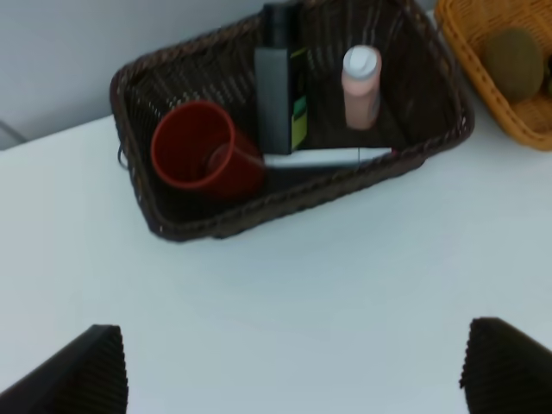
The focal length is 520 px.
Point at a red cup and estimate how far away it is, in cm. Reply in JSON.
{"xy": [203, 155], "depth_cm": 52.5}
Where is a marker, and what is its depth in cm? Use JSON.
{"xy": [328, 157], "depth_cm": 52.0}
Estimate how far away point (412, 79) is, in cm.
50.7
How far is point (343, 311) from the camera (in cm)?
49.4
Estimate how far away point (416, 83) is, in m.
0.502
